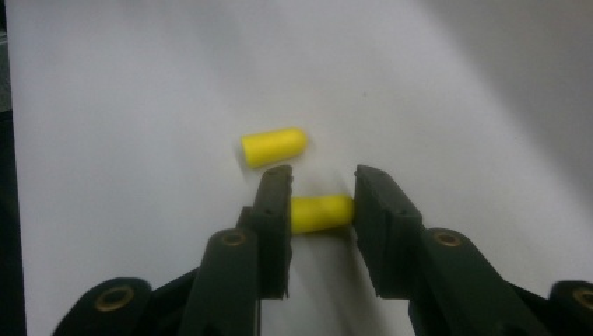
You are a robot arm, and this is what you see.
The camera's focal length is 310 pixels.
| shallower of the spot at pixel (529, 272) and the spot at pixel (130, 94) | spot at pixel (529, 272) |
| the spot at pixel (70, 121) depth (m) | 0.127 |
| depth of the spot at pixel (211, 153) (m) | 0.122 |
